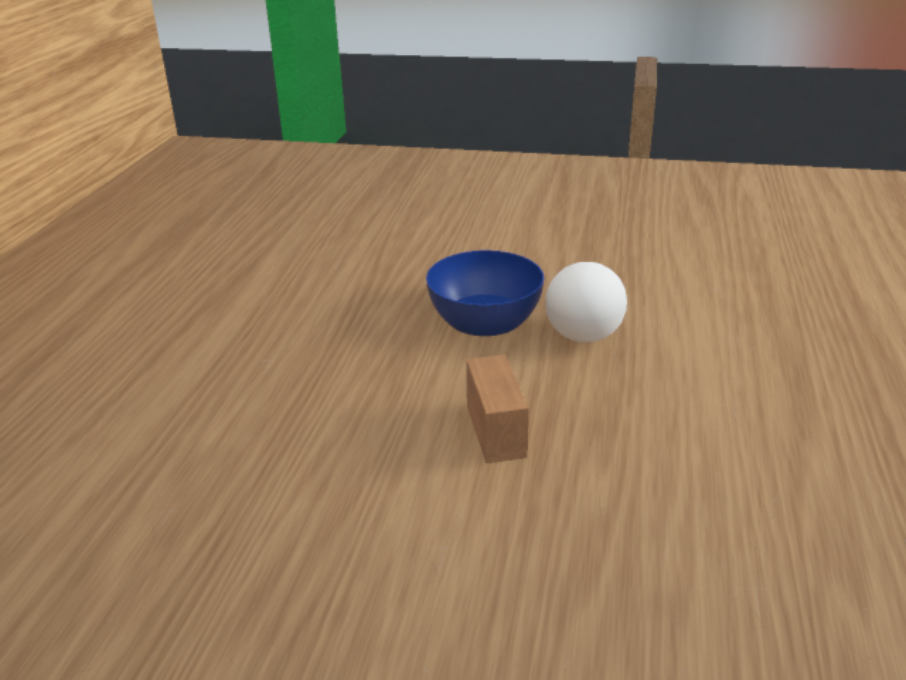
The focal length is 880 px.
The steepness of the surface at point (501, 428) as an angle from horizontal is 90°.
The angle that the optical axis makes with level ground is 32°.
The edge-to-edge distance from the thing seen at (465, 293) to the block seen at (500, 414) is 68 mm.
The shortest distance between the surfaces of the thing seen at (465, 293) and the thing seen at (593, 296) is 6 mm.
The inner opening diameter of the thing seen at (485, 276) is 84 mm.
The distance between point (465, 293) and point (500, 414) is 201 mm.
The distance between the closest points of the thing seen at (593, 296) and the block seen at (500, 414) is 71 mm.
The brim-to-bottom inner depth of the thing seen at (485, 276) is 32 mm.
